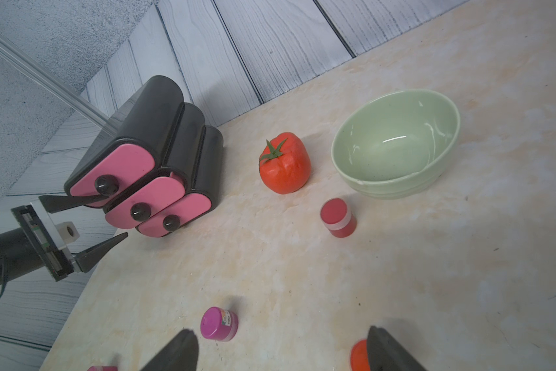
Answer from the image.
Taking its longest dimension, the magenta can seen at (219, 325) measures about 0.043m.
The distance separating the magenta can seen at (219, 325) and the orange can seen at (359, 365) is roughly 0.156m.
